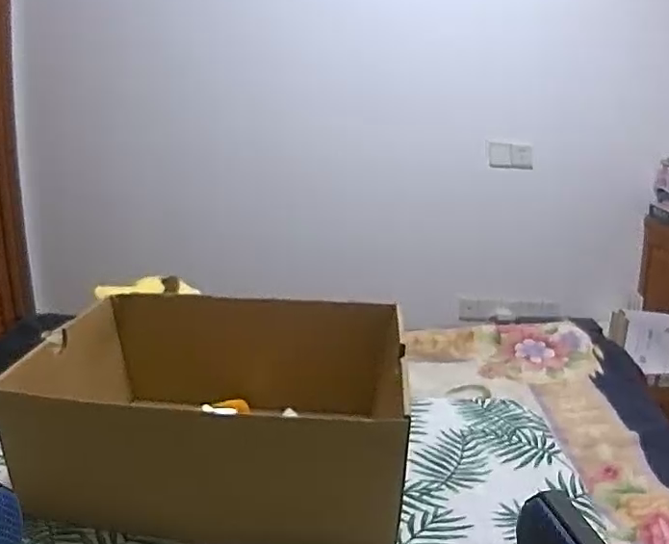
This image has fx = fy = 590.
the spot at (618, 362) depth:
1.38 meters.
the spot at (46, 259) distance from lens:
2.36 meters.
less depth (the spot at (510, 148) vs the spot at (351, 384)):
The spot at (351, 384).
estimated depth of the spot at (264, 195):
2.25 meters.
